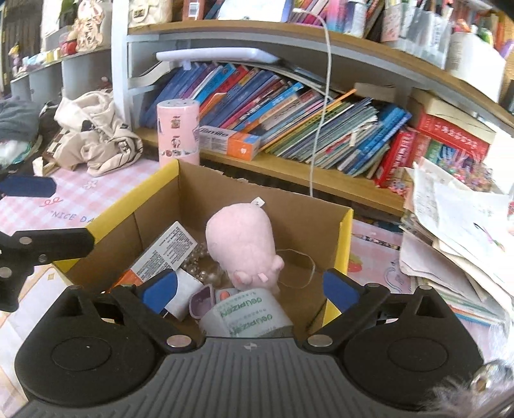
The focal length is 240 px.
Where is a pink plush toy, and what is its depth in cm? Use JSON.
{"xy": [242, 244], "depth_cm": 24.3}
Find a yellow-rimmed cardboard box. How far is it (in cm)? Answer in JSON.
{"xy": [346, 237], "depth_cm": 22.5}
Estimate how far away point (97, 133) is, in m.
0.48
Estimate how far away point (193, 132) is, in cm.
42.4
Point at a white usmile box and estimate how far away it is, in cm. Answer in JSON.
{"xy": [169, 249], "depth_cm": 26.7}
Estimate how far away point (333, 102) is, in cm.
40.8
